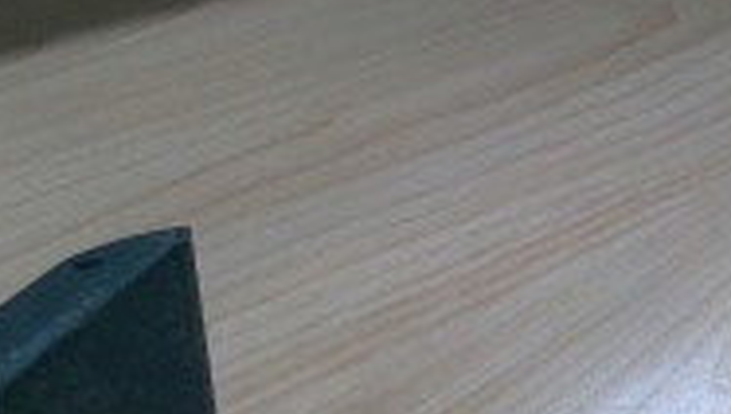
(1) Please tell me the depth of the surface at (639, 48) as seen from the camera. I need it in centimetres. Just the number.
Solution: 20.9
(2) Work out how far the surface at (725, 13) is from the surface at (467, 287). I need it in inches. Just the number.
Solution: 5.3
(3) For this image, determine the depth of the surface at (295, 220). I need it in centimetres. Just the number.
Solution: 16.2
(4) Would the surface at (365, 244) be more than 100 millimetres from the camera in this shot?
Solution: Yep.
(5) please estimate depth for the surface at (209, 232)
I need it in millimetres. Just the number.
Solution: 160
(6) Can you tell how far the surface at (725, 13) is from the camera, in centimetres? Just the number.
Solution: 22.4
